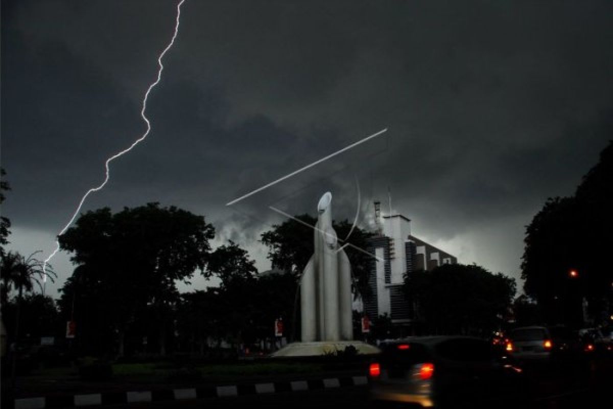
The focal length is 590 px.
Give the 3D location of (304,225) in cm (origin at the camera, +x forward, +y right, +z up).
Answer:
(5688, -17, -200)

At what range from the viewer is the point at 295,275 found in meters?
59.3

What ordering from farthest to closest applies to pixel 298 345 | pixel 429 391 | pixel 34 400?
1. pixel 298 345
2. pixel 34 400
3. pixel 429 391

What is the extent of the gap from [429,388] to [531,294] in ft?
171

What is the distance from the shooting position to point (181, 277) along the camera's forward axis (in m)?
51.3

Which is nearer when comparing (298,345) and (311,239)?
(298,345)

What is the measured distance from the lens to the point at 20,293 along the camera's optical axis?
48.7 feet

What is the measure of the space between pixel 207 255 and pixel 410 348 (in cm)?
4255

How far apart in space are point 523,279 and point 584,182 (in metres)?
15.8

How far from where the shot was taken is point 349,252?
55625mm

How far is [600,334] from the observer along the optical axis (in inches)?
1658

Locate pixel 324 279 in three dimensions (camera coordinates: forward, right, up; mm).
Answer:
(38438, 1182, -4880)

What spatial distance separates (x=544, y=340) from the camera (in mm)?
20719

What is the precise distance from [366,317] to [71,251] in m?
26.4

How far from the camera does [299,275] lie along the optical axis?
58656 millimetres

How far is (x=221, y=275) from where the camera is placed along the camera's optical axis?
54000mm

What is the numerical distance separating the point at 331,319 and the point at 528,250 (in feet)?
72.4

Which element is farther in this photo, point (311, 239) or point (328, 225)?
point (311, 239)

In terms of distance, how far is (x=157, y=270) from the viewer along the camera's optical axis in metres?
50.3

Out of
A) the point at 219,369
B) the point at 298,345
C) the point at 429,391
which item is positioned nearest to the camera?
the point at 429,391

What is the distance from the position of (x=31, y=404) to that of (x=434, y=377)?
9.03 meters

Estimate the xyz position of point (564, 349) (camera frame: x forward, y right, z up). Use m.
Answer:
(21.25, 9.31, -5.22)
